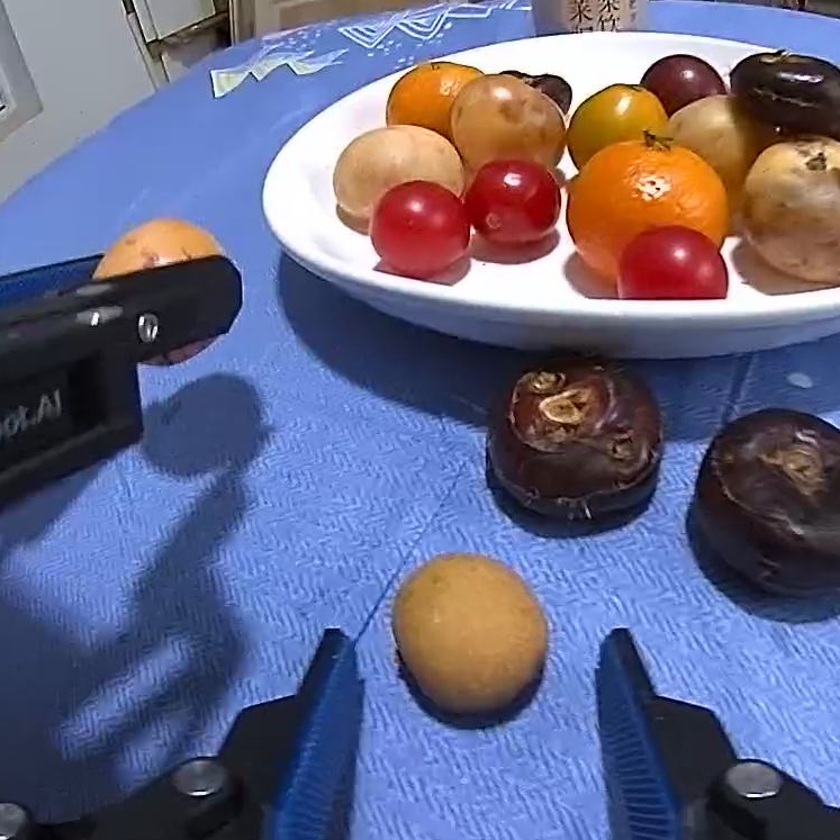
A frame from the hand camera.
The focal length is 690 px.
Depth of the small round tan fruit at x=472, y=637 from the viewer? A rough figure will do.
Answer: about 12cm
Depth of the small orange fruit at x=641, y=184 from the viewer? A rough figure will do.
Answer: about 17cm
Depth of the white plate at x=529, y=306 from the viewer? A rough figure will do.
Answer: about 14cm
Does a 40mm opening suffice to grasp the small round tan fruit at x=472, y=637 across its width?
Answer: yes
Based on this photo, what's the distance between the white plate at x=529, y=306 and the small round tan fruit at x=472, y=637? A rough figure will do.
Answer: about 7cm
